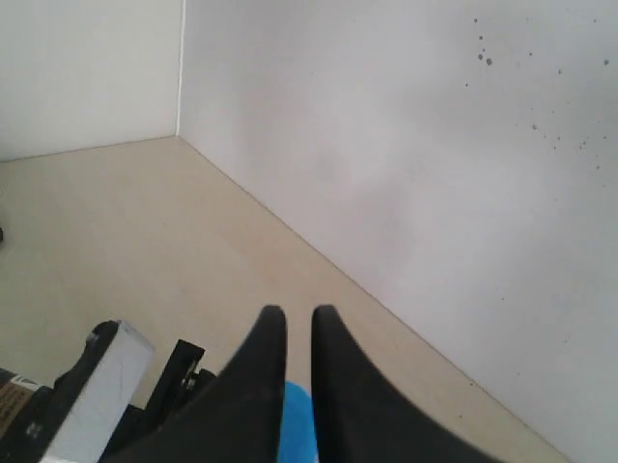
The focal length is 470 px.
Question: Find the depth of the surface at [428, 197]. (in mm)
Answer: Somewhere near 495 mm.

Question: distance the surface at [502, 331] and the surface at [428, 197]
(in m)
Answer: About 0.152 m, straight-line.

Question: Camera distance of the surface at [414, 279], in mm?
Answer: Close to 542 mm.

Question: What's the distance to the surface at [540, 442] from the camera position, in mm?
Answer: Approximately 472 mm.

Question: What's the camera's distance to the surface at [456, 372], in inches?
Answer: Its depth is about 20.7 in.

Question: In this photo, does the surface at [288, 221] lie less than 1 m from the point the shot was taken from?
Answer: Yes

